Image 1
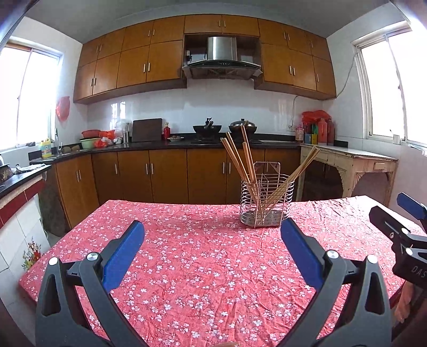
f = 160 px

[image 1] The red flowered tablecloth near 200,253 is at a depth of 0.322 m.
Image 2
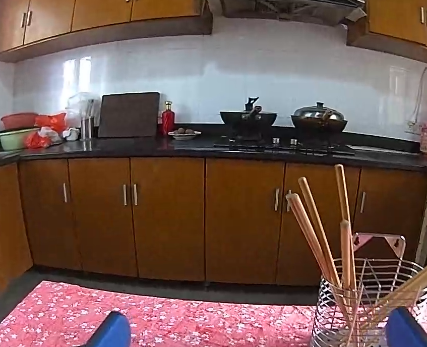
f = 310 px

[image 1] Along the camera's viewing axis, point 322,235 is 0.351 m out.
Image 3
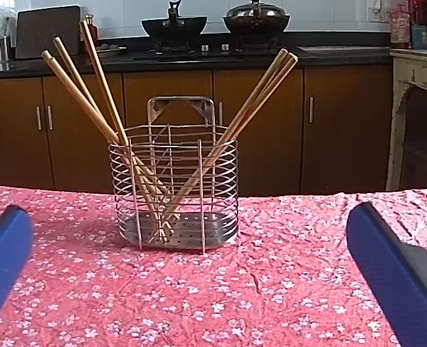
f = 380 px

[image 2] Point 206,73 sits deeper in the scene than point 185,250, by 0.382 m.
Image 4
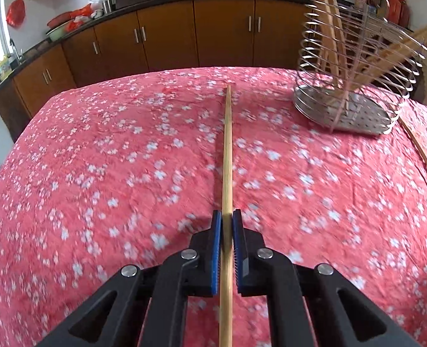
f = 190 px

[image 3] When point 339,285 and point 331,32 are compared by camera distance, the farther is point 331,32.
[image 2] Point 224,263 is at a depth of 1.561 m.
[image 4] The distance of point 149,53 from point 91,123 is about 1.221 m.
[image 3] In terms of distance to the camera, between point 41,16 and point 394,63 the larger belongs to point 41,16.
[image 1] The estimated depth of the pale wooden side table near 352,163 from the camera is 0.761 m.
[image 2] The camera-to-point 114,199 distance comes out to 1.546 m.
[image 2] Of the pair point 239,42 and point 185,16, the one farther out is point 239,42.
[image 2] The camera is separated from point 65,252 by 1.661 m.
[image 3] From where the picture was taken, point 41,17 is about 1.905 m away.
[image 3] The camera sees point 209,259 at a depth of 0.425 m.
